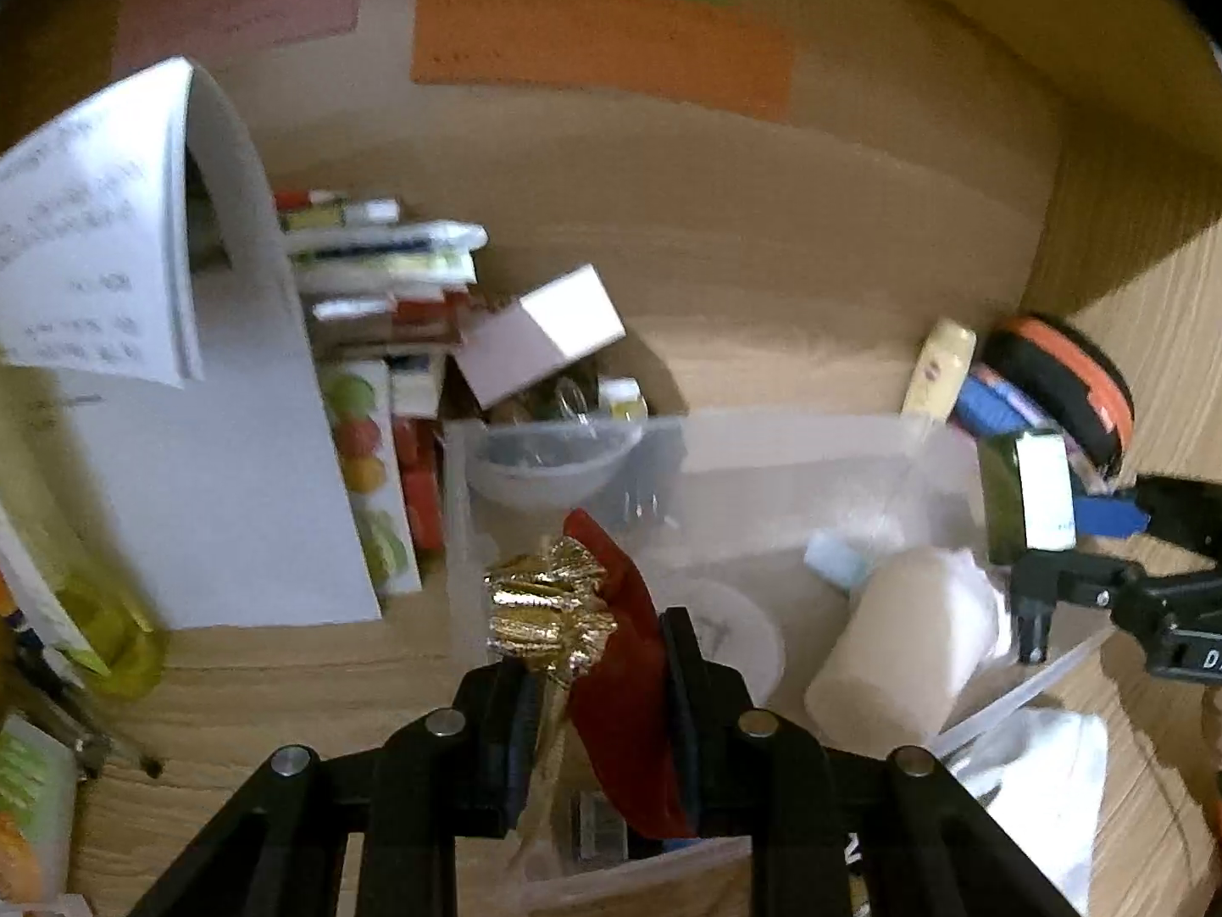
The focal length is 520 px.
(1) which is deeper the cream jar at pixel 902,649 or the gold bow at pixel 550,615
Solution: The cream jar, by depth.
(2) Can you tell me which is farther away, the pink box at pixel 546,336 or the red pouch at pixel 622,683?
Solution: The pink box is further away.
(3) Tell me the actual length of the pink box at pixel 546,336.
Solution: Looks like 0.070 meters.
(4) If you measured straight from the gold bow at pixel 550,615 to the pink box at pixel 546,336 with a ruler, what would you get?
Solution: It's about 0.148 meters.
